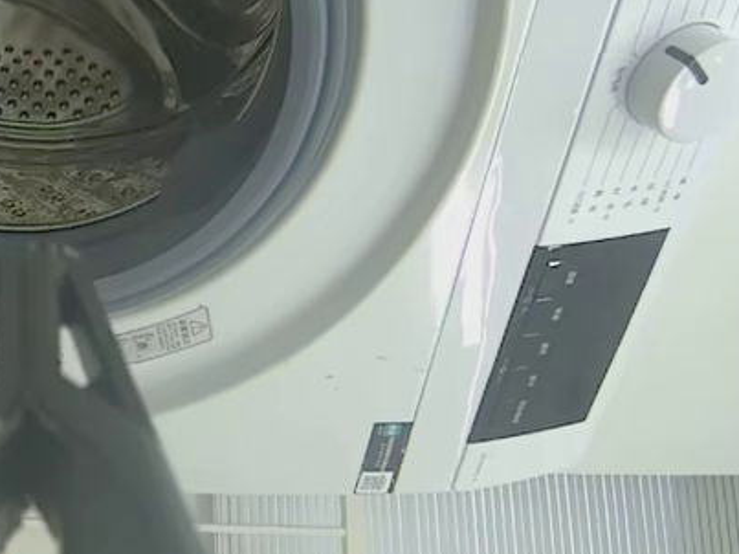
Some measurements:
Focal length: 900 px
Q1. For the log: distance between pixel (329,92) and pixel (485,378)? Give it in mm.
A1. 223 mm or so.

Q2. What is the distance between the camera and pixel (485,378)? Give it in mm.
A2. 617 mm from the camera.

Q3. Calculate the distance from pixel (710,81) to pixel (173,265). Give it in mm.
A3. Estimated: 283 mm.

Q4. Less than 210 mm from the camera: is that where pixel (96,244) is?
A4. no

Q5. Tell me the distance between the camera and pixel (173,265). Give it in mm.
A5. Close to 524 mm.

Q6. Could you check if pixel (233,287) is closer to the camera than 280 mm?
A6. no

Q7. Straight-line distance, pixel (96,244) to pixel (233,287)? Give it in mm.
A7. Just about 85 mm.

Q8. Estimate the distance from the camera to pixel (329,92). Give it in mm.
A8. I'd estimate 483 mm.

